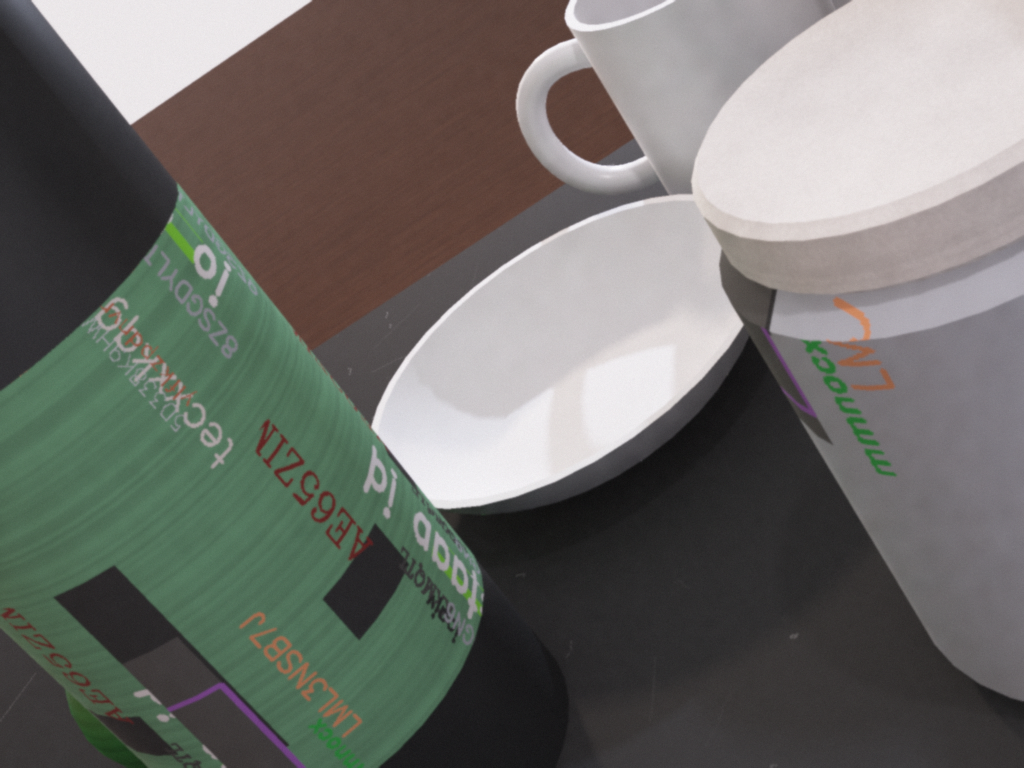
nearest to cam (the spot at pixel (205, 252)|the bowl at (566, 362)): The spot at pixel (205, 252).
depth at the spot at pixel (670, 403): 38.0 centimetres.
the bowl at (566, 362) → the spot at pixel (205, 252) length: 20.2 centimetres.
